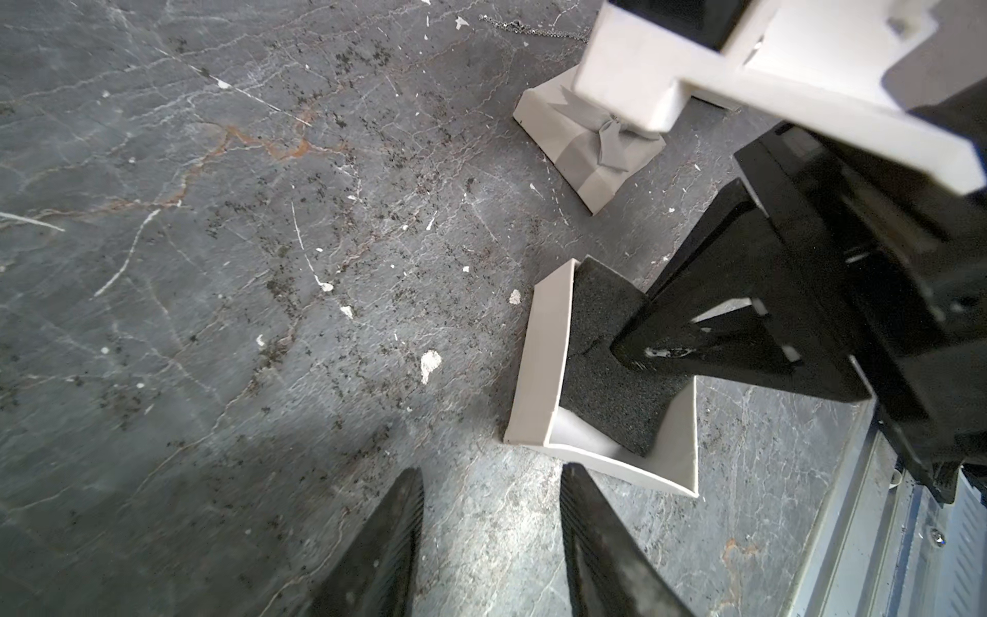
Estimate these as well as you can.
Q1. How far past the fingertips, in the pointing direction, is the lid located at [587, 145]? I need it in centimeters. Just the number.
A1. 14.4

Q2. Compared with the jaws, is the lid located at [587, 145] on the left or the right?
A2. right

